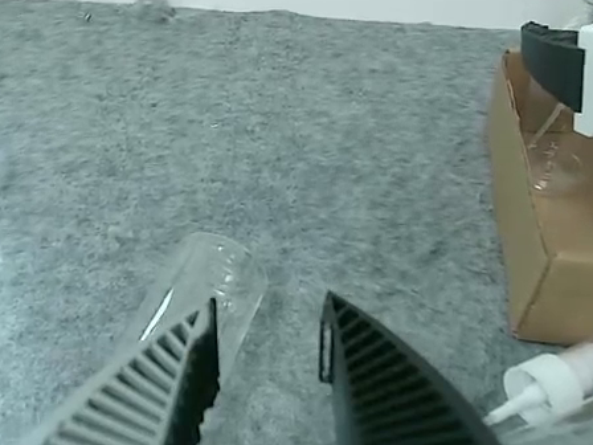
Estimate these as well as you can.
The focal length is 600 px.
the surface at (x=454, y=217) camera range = 30.3 centimetres
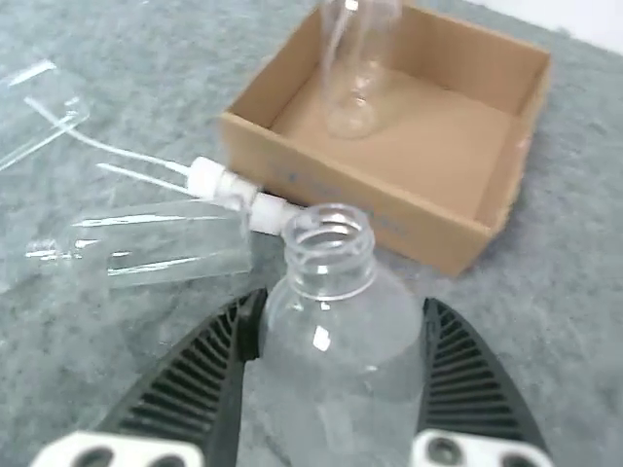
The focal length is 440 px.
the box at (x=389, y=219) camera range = 23.8 centimetres
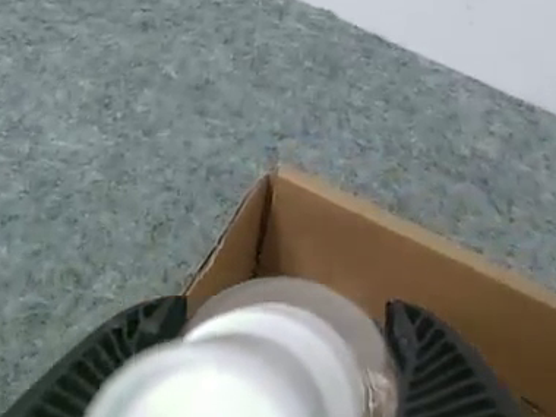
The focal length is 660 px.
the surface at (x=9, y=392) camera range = 19.4 centimetres
